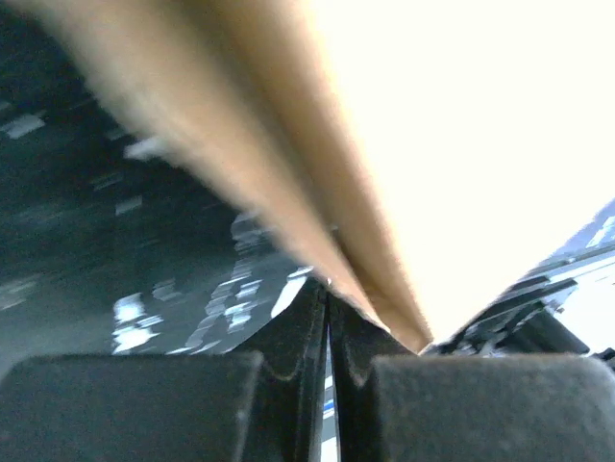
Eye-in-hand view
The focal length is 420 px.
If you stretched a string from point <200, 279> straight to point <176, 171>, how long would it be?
4.5 cm
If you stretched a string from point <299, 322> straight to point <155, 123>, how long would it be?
6.0 cm
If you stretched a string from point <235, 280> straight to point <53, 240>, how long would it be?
6.2 cm
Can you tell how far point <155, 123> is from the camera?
10.4 cm
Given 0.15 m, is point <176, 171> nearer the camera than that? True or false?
true
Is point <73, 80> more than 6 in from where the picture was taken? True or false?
false
